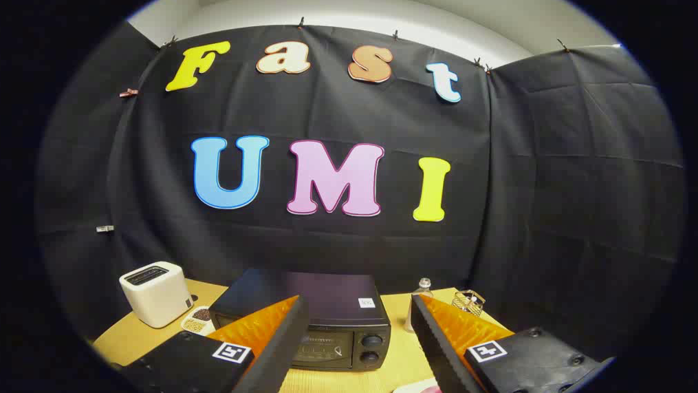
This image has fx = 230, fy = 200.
camera range to pixel 381,223:
88.6 cm
black toaster oven visible:
Yes
